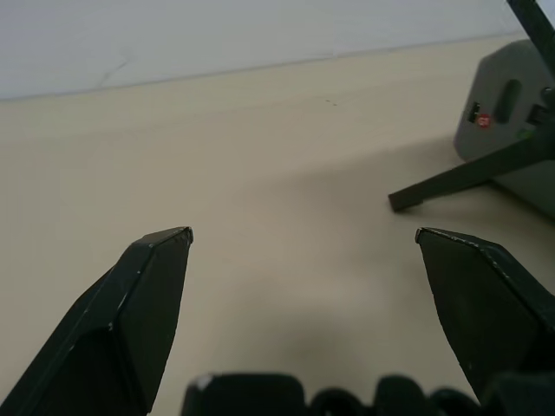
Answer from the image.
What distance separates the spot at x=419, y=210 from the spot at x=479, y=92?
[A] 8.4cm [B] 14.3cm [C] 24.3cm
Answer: A
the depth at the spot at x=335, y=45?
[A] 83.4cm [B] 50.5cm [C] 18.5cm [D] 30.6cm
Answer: B
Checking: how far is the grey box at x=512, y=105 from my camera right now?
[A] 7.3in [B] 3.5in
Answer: A
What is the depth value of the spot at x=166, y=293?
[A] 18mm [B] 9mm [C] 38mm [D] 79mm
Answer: D
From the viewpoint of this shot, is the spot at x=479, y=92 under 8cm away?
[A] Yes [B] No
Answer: B
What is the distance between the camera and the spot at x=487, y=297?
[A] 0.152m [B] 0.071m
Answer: B
